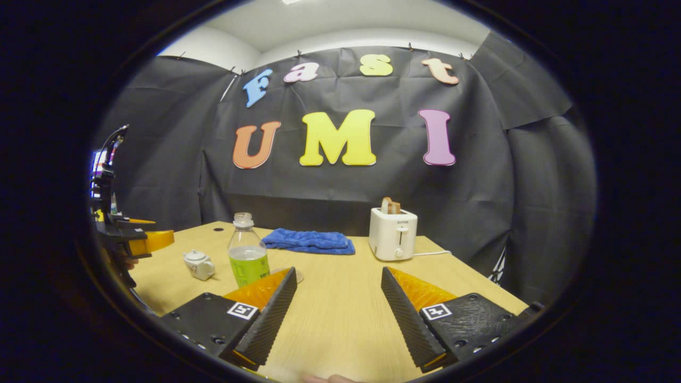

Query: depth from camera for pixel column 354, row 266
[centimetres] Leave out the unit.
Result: 47.1
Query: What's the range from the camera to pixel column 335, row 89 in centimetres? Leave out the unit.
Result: 78.5
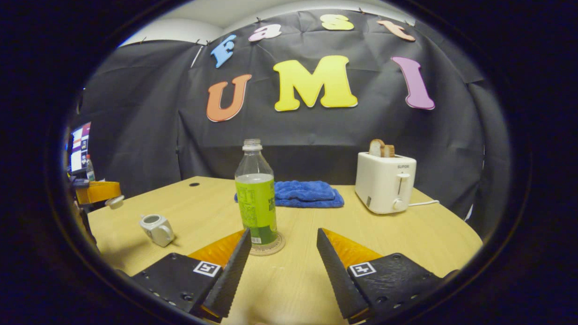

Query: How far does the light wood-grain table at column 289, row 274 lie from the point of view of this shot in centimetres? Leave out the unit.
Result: 17.3
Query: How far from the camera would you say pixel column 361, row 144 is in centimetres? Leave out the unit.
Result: 52.8
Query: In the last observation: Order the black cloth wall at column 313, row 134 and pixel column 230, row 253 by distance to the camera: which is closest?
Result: pixel column 230, row 253
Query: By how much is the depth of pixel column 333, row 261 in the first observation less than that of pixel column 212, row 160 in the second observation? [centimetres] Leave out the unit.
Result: 31.1
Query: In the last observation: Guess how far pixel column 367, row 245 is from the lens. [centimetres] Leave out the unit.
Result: 22.3
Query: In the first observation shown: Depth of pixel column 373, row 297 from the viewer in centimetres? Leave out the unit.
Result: 31.0
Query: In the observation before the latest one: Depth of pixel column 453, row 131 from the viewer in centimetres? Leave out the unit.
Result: 62.9
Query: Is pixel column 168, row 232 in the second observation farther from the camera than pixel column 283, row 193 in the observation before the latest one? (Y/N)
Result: N
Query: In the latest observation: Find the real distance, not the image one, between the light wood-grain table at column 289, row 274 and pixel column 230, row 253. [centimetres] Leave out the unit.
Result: 15.7
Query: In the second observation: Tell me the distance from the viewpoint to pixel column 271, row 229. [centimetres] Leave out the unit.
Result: 23.7
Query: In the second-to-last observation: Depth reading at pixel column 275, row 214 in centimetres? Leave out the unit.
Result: 80.8
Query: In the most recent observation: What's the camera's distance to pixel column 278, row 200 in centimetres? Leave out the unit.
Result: 45.6
